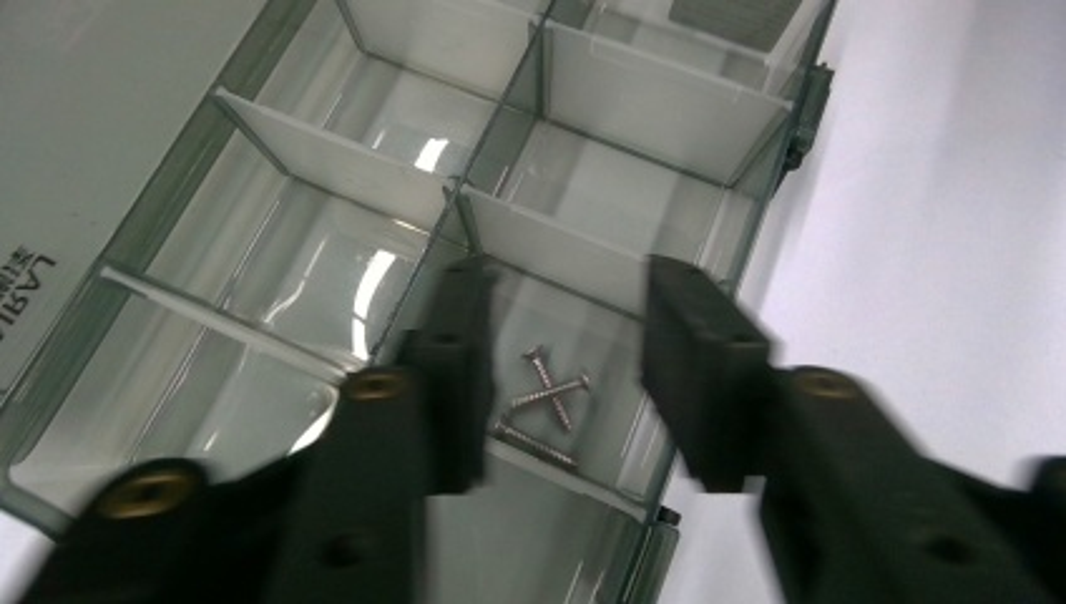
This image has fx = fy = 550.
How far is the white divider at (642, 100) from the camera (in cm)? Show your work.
Real size ≈ 5.7 cm
Endpoints: (551, 67), (754, 142)
Apparent size = √((754 - 551)² + (142 - 67)²) = 216 px
Distance from the camera = focal length × real size / apparent size = 550 × 5.7 / 216 = 14.5 cm
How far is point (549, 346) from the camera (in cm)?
15.3
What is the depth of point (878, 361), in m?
0.151
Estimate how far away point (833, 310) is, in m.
0.155
